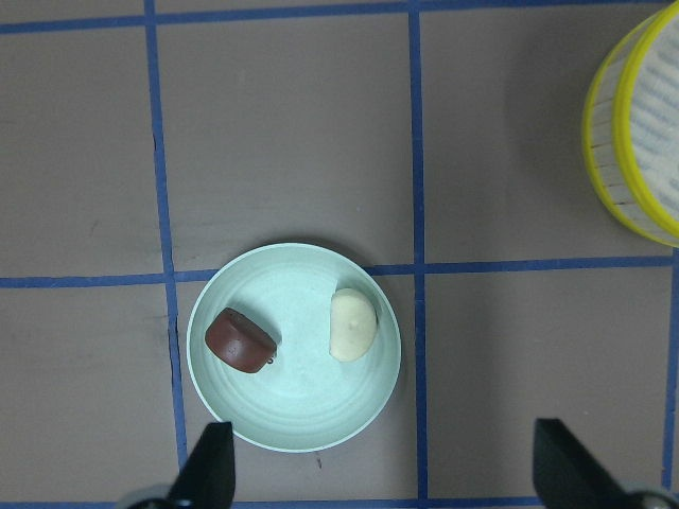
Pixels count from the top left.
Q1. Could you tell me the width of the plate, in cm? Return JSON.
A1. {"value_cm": 20}

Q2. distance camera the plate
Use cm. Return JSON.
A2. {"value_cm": 48}

